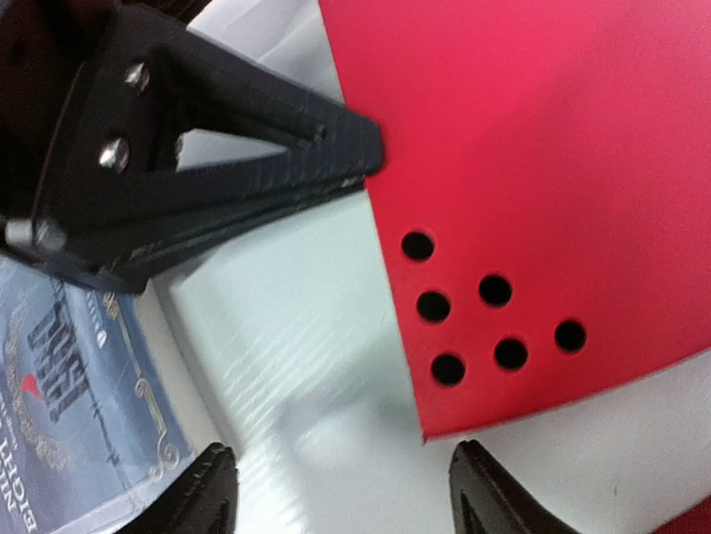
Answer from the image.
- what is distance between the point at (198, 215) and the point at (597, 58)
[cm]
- Approximately 12 centimeters.
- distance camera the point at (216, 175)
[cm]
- Approximately 8 centimeters.
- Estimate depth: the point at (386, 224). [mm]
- Approximately 95 millimeters.
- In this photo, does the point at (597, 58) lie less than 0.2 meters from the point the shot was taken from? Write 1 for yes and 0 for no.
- 1
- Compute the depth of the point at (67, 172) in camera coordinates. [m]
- Approximately 0.06 meters.
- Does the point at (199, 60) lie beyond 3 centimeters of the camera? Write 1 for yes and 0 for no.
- 1
